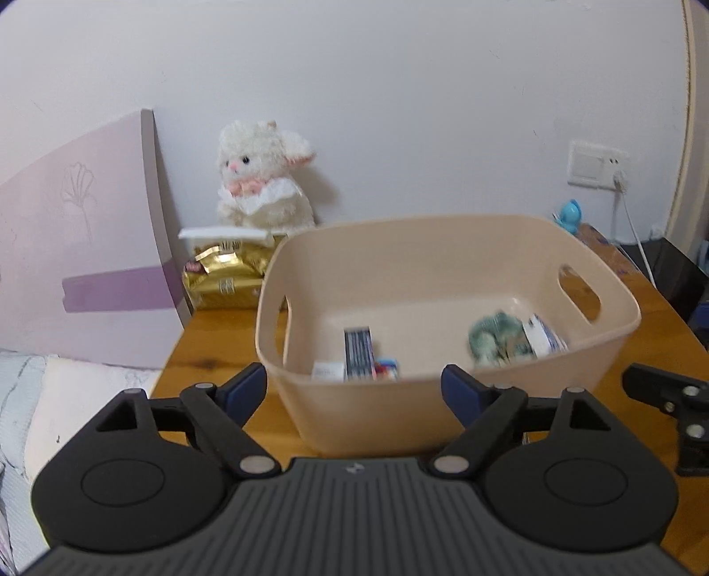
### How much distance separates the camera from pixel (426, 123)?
50.1 centimeters from the camera.

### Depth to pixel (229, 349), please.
Approximately 36.6 centimeters.

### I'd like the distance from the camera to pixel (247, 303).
Close to 41.7 centimeters.

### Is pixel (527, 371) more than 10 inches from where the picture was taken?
no

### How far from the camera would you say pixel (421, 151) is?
Roughly 53.0 centimeters from the viewpoint.

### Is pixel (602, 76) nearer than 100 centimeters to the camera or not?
yes

